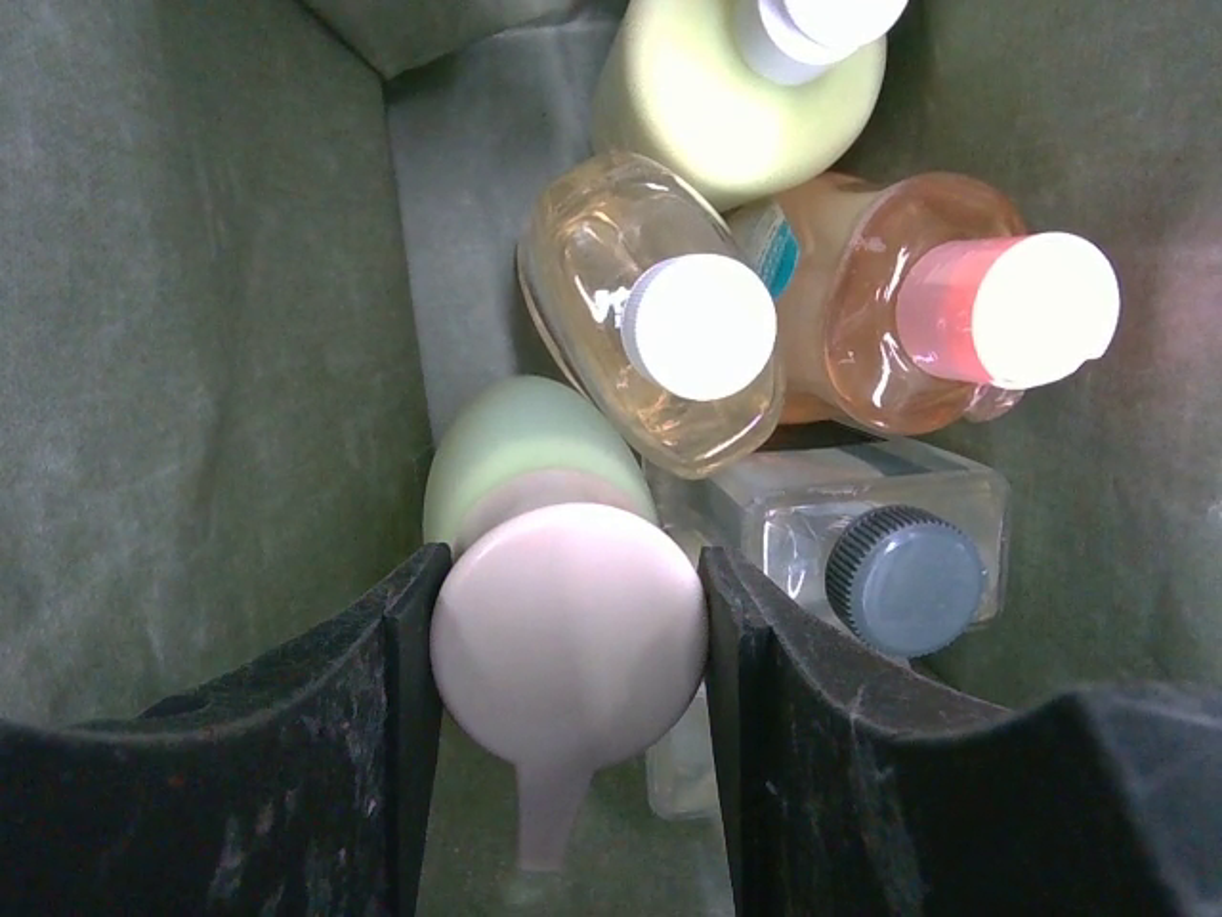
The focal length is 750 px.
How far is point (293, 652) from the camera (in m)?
0.09
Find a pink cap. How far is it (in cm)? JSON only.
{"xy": [949, 312], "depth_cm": 15.0}
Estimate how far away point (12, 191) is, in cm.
9.7
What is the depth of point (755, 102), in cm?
19.9
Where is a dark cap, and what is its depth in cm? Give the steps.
Pixel: (898, 564)
Edge pixels: (833, 546), (977, 618)
Span in pixels = sqrt((977 - 833)^2 + (618 - 546)^2) = 161 px
Actual span ≈ 3.8 cm
Distance from the camera = focal length * actual span / span in pixels = 750 * 3.8 / 161 = 17.7 cm
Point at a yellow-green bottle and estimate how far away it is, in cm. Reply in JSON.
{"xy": [716, 106], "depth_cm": 20.2}
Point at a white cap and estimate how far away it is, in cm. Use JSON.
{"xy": [650, 344], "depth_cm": 15.5}
